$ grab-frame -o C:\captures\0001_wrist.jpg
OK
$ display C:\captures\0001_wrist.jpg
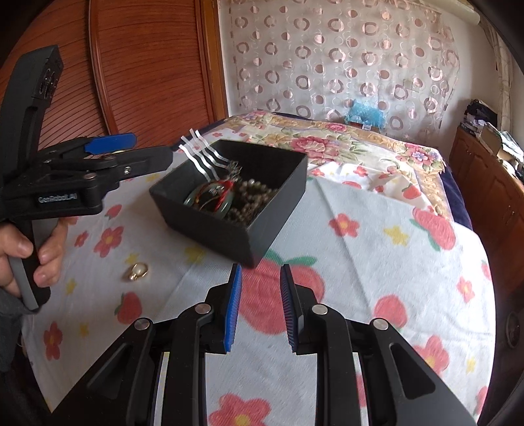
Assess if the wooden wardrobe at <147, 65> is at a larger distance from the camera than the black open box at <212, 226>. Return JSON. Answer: {"answer": true}
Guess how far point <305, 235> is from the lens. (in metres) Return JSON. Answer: {"answer_m": 0.20}
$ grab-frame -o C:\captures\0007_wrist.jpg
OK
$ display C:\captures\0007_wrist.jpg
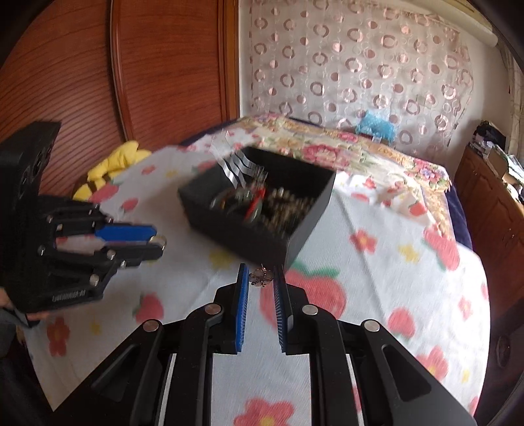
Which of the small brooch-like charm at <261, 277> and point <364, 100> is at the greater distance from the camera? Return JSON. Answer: {"answer": "point <364, 100>"}
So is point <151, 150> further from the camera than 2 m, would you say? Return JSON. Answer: {"answer": false}
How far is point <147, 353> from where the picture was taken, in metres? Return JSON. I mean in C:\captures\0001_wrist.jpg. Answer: {"answer_m": 0.05}
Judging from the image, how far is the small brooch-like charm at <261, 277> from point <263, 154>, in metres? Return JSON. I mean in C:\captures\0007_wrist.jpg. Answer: {"answer_m": 0.18}
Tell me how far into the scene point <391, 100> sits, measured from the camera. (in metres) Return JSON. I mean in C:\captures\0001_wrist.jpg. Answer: {"answer_m": 1.33}
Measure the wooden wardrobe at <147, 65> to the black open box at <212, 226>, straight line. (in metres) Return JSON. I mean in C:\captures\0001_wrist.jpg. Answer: {"answer_m": 1.05}
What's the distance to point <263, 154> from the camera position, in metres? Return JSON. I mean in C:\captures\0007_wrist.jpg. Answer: {"answer_m": 0.26}
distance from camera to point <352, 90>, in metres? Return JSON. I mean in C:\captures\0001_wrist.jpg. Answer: {"answer_m": 1.47}
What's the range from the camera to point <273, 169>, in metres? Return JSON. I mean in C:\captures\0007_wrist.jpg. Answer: {"answer_m": 0.26}
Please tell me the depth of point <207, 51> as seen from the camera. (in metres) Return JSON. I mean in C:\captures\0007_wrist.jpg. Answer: {"answer_m": 0.84}
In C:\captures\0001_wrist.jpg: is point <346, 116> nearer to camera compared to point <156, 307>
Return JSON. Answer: {"answer": false}
